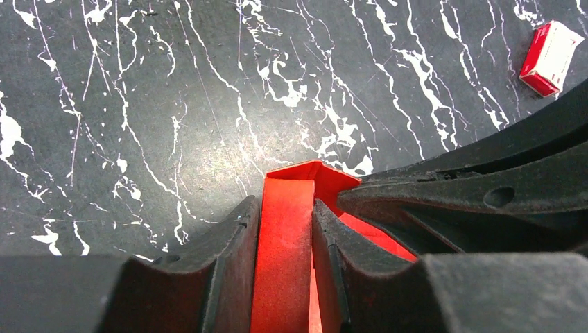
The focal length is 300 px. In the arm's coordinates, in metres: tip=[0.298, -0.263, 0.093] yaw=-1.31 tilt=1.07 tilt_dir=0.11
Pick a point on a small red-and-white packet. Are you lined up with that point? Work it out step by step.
Small red-and-white packet: pixel (556, 41)
Spot straight below the gripper: (283, 205)
Offset right in the image ≈ 0.303 m
Offset up in the image ≈ 0.174 m
Image right, in the arm's axes = (cos(yaw), sin(yaw)) = (cos(-1.31), sin(-1.31)) = (0.258, -0.966)
Image up, in the arm's axes = (-sin(yaw), cos(yaw)) = (0.966, 0.258)
Move = offset right × image right + offset up × image up = 0.303 × (0.258, -0.966) + 0.174 × (0.966, 0.258) = (0.246, -0.248) m
New position = tip + move = (0.298, -0.263) + (0.246, -0.248) = (0.544, -0.511) m
Length of the move = √(0.246² + (-0.248)²) = 0.349 m
Lined up (within 0.02 m)? 0.349 ≥ 0.02, so no
